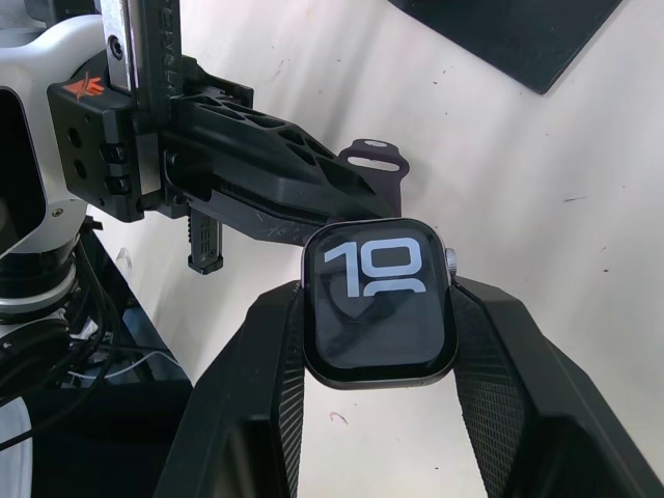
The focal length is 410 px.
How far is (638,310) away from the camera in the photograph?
13.1 centimetres

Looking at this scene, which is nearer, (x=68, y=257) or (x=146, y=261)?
(x=68, y=257)

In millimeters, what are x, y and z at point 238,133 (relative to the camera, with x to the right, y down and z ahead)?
(-23, -29, 101)

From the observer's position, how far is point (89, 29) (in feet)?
0.371

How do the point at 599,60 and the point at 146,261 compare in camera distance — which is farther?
the point at 146,261

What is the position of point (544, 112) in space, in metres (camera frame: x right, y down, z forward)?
(0.085, -0.054, 0.160)

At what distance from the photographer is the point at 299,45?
0.900ft

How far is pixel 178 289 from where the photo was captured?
34.1cm

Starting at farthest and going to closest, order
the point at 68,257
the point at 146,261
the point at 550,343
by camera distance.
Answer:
the point at 146,261, the point at 68,257, the point at 550,343

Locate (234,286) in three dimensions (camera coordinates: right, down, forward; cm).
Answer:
(-6.6, 2.7, 28.6)

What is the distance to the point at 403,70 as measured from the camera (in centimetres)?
21.1

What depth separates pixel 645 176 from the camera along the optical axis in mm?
134

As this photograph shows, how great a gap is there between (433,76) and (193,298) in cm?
23.7

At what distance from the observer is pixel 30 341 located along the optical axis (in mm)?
269

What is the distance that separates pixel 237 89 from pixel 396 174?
2.30 inches

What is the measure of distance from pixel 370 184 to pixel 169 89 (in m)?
0.060

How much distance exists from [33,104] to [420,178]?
0.494 ft

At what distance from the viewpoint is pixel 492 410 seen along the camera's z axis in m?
0.071

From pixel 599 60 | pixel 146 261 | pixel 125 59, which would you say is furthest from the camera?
pixel 146 261

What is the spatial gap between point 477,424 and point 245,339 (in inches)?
1.90

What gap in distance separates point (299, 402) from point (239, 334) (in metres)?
0.018

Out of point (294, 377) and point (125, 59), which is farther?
point (125, 59)

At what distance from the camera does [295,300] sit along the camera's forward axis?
3.49 inches
